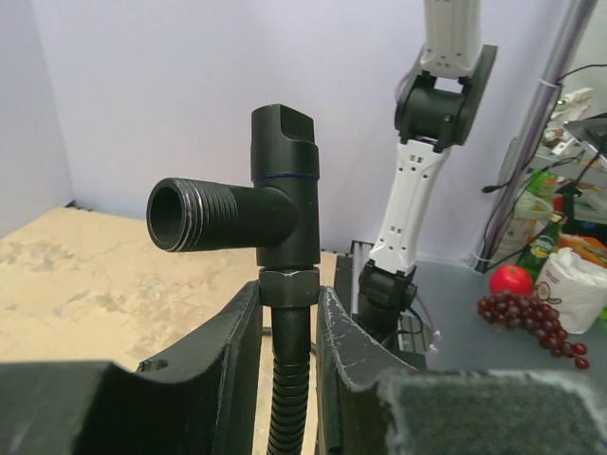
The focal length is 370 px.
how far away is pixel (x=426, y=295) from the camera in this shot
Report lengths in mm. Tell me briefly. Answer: Pixel (x=426, y=295) lies at roughly 753 mm from the camera.
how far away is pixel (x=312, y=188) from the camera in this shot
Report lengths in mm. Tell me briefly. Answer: Pixel (x=312, y=188) lies at roughly 138 mm from the camera.
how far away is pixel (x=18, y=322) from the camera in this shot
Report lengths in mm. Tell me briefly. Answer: Pixel (x=18, y=322) lies at roughly 578 mm from the camera.
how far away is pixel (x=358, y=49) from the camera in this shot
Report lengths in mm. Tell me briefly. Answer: Pixel (x=358, y=49) lies at roughly 712 mm from the camera.
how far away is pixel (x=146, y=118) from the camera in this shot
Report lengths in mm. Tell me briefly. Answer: Pixel (x=146, y=118) lies at roughly 841 mm from the camera.
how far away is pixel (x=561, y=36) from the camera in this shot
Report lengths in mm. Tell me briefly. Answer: Pixel (x=561, y=36) lies at roughly 638 mm from the camera.
